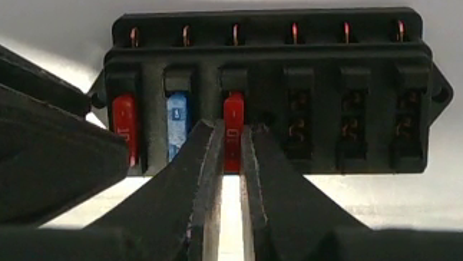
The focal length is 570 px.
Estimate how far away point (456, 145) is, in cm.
18.5
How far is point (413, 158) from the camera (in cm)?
15.4
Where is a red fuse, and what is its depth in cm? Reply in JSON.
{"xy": [232, 109], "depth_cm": 14.8}
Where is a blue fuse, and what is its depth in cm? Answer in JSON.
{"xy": [178, 112], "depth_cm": 15.1}
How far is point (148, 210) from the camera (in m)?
0.086
